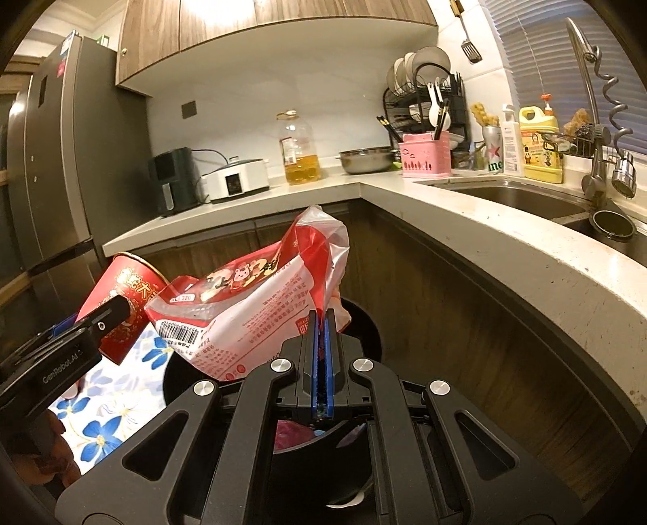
In the comparison between the sink at pixel 521,198 and the point at 150,215, the closer to the camera is the sink at pixel 521,198.
Of the red-and-white plastic bag at pixel 251,306 and the point at 274,150, the one in front from the camera's view is the red-and-white plastic bag at pixel 251,306.
The distance from the sink at pixel 521,198 to the point at 222,68 is 147 centimetres.
Between the red-and-white plastic bag at pixel 251,306 and the point at 150,215, the distance is 128 centimetres.
From the point at 156,84 to the point at 274,150 it is 80 centimetres.
